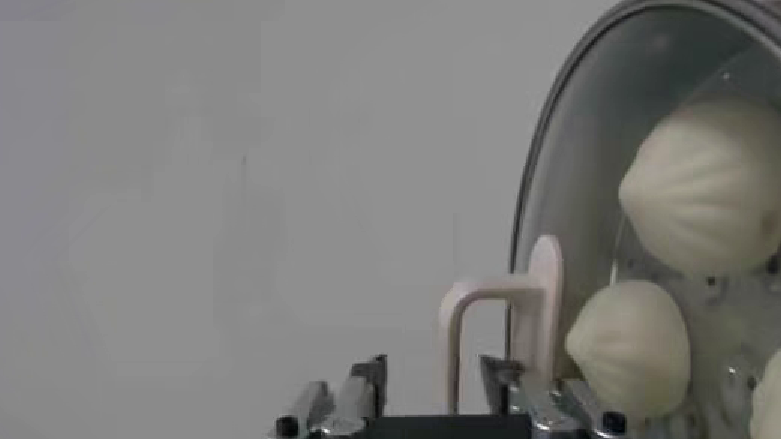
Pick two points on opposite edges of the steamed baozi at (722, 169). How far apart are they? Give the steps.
Actual span ≈ 7.2 cm
Endpoints: (671, 267), (756, 107)
Span in pixels = √((756 − 671)² + (267 − 107)²) = 181 px
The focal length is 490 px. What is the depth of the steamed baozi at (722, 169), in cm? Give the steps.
Distance from the camera = focal length × actual span ÷ span in pixels = 490 × 7.2 ÷ 181 = 19.5 cm
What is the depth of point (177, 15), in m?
0.496
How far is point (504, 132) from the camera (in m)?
0.509
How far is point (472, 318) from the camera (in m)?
0.536
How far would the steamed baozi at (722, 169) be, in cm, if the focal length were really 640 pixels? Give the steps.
Distance from the camera = focal length × actual span ÷ span in pixels = 640 × 7.2 ÷ 181 = 25.5 cm
